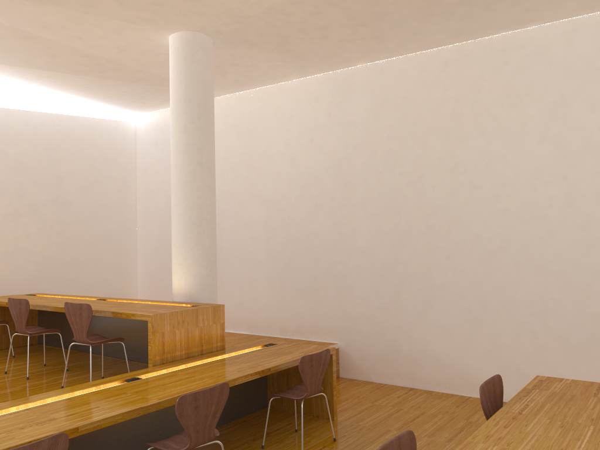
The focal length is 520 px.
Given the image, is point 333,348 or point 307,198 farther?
point 307,198

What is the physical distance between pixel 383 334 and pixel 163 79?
400 centimetres

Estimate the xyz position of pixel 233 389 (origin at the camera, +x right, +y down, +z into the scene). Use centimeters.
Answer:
(-57, 140, 443)

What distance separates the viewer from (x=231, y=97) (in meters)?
6.94

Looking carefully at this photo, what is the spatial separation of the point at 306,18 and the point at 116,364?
3701mm

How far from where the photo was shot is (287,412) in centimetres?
461

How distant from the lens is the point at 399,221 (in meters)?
5.44

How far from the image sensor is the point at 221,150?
703 cm

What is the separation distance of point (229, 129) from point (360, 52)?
2.26 metres

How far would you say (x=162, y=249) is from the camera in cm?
772

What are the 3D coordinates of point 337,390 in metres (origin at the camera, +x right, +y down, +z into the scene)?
(0.38, 1.68, 5.28)

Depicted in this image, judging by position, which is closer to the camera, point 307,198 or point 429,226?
point 429,226

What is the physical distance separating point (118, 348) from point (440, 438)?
3.25 m

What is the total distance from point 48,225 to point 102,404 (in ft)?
15.7

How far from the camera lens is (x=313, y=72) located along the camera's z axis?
19.8 ft

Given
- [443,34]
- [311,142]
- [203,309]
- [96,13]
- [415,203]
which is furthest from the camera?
[311,142]

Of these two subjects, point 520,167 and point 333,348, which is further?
point 520,167

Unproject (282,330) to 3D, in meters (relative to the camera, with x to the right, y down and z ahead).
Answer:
(-0.21, 1.28, 6.33)

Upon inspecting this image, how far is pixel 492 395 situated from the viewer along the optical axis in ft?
9.45

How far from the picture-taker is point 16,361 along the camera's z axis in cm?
529

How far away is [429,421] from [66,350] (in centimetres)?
401

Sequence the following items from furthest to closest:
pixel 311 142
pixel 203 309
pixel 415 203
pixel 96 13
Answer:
pixel 311 142 > pixel 415 203 > pixel 96 13 > pixel 203 309

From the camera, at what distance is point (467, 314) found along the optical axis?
500 cm
